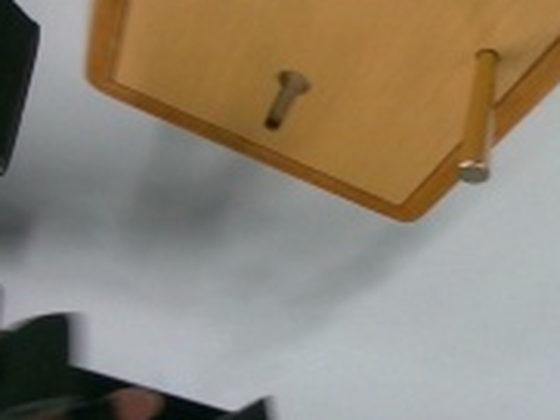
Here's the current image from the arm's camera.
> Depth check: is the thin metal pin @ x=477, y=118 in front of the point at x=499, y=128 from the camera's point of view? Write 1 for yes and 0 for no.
1
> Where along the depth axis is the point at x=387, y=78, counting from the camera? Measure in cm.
19
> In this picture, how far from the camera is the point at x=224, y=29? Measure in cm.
19
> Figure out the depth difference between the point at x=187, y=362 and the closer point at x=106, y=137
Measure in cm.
19
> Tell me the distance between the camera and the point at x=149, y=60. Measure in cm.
21
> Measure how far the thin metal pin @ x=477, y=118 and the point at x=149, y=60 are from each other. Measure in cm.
10
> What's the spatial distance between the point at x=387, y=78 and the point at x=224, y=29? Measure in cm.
5
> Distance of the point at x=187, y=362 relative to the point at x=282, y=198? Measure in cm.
22
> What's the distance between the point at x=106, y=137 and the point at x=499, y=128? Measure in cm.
16
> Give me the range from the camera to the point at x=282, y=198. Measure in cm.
29
